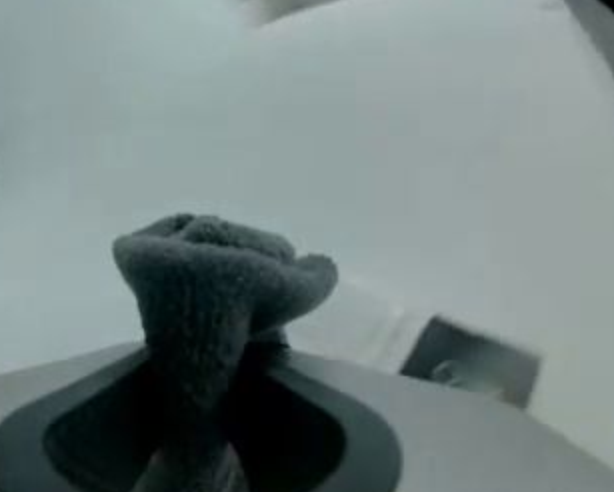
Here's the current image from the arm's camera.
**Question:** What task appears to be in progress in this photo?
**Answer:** Picking up or moving a cloth

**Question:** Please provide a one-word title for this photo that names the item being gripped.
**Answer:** Cloth

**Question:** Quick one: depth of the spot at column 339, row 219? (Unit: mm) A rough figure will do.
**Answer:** 318

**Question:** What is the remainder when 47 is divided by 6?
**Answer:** The remainder is 5.

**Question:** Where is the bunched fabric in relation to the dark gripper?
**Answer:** The bunched fabric is held between the jaws of the gripper.

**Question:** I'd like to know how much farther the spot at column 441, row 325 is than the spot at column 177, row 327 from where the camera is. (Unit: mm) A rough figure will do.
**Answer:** 137

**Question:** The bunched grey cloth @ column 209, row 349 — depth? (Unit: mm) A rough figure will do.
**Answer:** 84

